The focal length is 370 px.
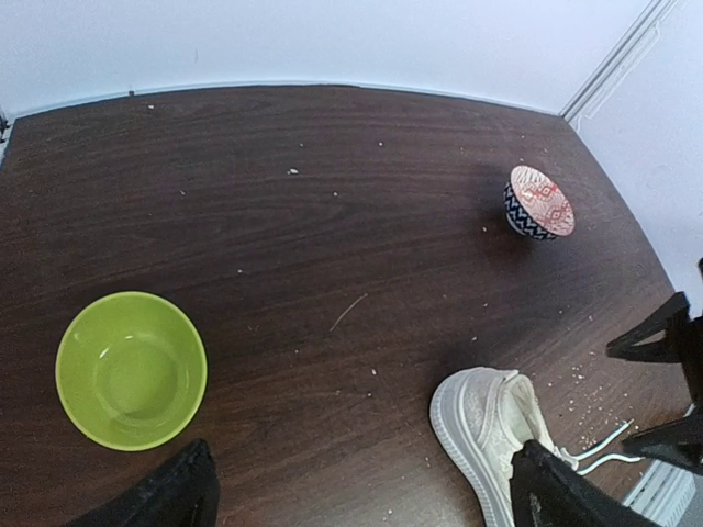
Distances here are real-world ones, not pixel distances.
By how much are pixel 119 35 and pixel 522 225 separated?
574 mm

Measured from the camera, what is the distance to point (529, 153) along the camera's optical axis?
61.8 centimetres

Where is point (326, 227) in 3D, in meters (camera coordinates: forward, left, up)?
(0.383, 0.036, 0.049)

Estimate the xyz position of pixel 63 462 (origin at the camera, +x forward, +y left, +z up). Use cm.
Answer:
(19.8, 23.3, -14.7)

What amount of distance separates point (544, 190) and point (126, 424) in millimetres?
573

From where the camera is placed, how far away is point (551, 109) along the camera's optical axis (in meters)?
0.778

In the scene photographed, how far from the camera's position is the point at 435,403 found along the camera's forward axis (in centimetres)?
31.5

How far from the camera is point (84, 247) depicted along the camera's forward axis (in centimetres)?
28.4

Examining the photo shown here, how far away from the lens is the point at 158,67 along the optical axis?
1.300 ft

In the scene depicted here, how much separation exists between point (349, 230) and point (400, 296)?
0.089m

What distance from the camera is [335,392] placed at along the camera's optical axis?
305 millimetres

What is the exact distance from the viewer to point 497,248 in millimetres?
456

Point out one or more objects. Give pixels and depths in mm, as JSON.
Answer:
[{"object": "small red patterned bowl", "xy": [538, 202], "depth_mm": 504}]

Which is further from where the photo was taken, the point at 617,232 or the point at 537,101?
the point at 537,101

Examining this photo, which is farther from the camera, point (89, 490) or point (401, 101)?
point (401, 101)

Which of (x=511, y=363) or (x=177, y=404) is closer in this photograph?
(x=177, y=404)

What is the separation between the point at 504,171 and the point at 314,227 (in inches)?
13.72

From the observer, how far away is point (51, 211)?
0.285 m
